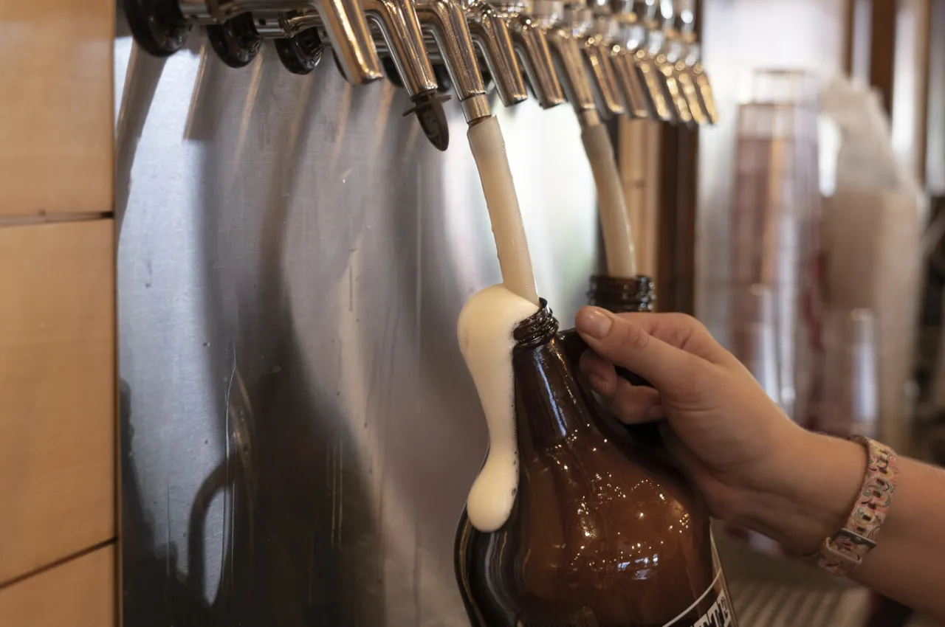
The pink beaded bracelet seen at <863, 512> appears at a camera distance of 71 cm.
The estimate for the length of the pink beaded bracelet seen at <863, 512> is 7 cm.
